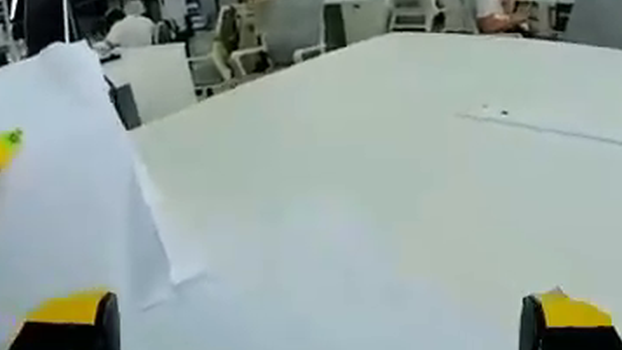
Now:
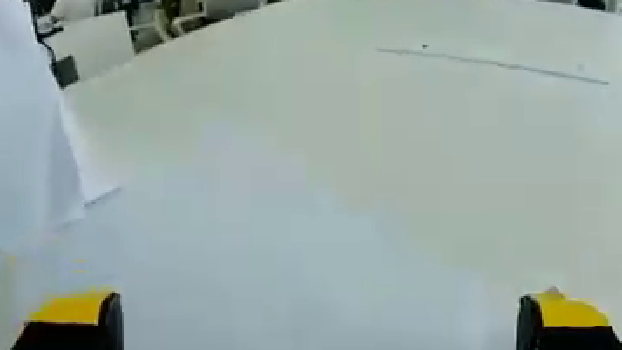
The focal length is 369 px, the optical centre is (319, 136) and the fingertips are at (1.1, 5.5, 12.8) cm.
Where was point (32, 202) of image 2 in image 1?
[109, 269]
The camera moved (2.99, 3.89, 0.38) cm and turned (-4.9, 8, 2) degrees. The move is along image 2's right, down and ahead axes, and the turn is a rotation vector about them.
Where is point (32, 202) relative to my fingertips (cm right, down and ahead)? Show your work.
Same point in image 1: (109, 269)
Lens distortion: too large to triangulate
Depth ≈ 21.5 cm
Right of the camera ≈ -22.0 cm
Down from the camera ≈ 5.1 cm
Offset = (right, down, depth) - fingertips = (-22.0, 5.1, 21.5) - (1.1, 5.5, 12.8) = (-23.1, -0.4, 8.7) cm
Between the fingers? no
